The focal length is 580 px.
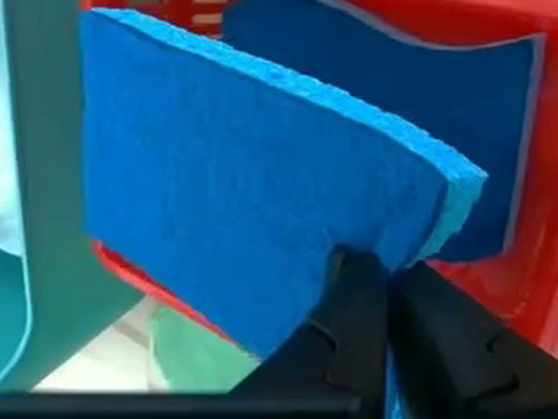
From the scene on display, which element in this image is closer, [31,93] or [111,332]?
[31,93]

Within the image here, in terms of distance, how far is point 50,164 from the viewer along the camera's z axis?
200 millimetres

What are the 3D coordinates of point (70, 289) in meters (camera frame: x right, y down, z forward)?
(-0.078, 0.030, 0.228)

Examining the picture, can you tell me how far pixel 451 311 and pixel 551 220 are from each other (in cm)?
10.0

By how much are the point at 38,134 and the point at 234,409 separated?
0.578 feet

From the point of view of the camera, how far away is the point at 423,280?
89mm

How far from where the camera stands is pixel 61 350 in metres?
0.240

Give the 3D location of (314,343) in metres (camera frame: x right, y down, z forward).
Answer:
(0.004, 0.016, 0.070)

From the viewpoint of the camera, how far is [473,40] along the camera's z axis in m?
0.154

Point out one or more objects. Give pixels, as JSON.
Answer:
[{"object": "blue sponge", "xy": [245, 221]}]

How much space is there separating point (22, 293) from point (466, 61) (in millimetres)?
260

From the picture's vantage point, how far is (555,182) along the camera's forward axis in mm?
157

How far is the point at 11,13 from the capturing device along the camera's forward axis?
0.169 meters

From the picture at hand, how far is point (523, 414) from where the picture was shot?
1.89 inches

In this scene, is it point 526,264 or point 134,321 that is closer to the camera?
point 526,264

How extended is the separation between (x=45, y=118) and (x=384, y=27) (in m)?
0.111

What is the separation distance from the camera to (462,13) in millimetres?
151

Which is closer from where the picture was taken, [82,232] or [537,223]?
[537,223]
